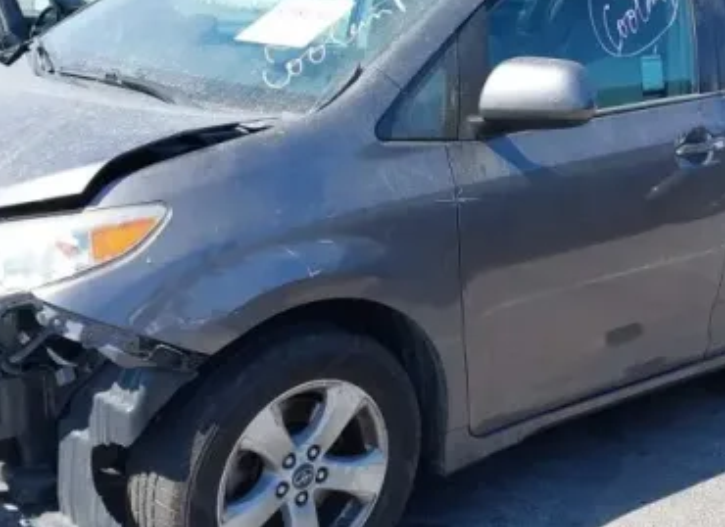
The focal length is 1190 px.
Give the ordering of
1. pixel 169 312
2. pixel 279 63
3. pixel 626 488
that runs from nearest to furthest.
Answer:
pixel 169 312
pixel 279 63
pixel 626 488

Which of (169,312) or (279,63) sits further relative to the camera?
(279,63)

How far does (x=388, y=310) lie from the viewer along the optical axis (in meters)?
3.10

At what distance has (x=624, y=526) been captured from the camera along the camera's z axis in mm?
3630

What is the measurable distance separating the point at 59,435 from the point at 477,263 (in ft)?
3.74

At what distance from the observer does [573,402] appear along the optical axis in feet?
11.9

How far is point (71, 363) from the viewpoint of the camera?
283 cm

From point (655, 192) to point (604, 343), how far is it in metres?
0.48

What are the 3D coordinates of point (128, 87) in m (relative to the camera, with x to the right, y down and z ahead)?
(-0.67, -0.50, 3.43)

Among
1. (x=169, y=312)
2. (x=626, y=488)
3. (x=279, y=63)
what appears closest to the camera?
(x=169, y=312)

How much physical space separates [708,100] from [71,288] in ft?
7.10

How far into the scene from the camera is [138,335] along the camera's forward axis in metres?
2.66

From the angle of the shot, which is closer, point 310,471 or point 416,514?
point 310,471

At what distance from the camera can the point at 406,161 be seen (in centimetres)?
307

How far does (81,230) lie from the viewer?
2.70m

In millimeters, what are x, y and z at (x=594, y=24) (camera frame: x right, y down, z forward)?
(700, -721, 3539)

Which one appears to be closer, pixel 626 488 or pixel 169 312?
pixel 169 312

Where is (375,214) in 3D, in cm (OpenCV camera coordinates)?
(3, -12, 298)

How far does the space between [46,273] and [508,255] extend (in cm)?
124

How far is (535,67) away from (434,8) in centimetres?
34

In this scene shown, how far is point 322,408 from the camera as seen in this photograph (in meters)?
3.04

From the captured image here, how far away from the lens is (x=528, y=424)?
3512 mm

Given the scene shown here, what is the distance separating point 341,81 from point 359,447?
96cm
